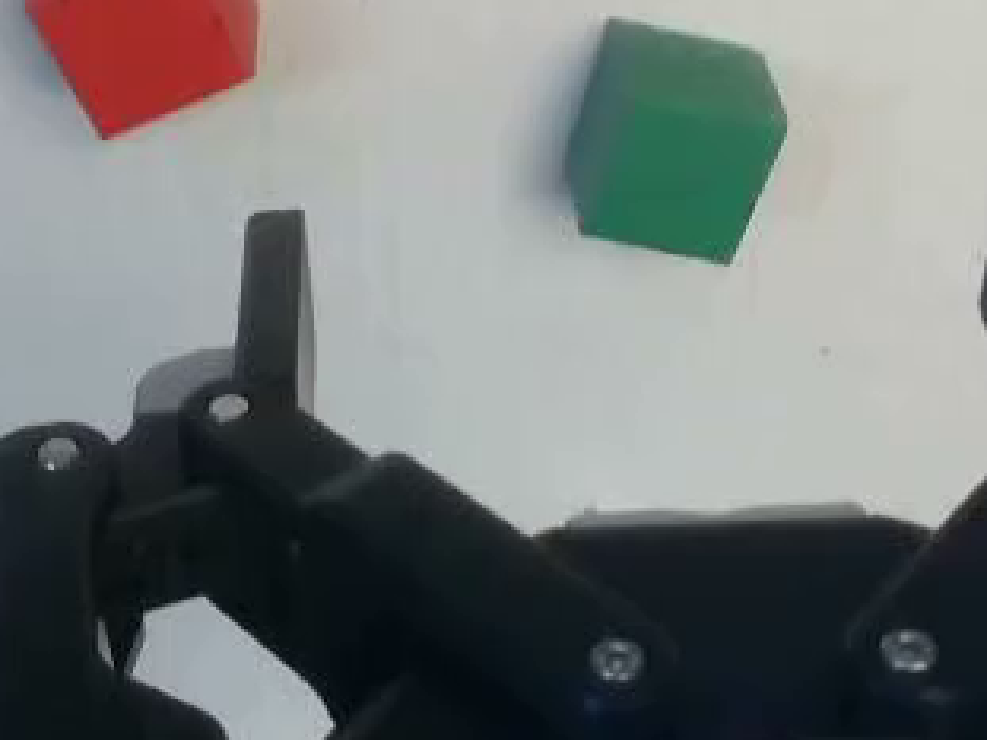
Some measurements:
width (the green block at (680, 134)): 62 mm
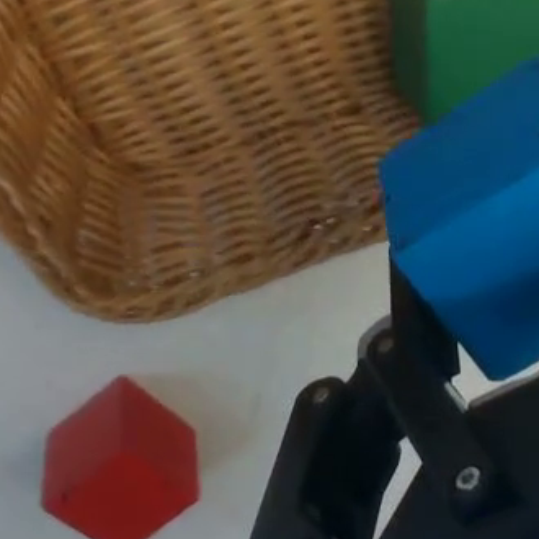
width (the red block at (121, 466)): 70 mm
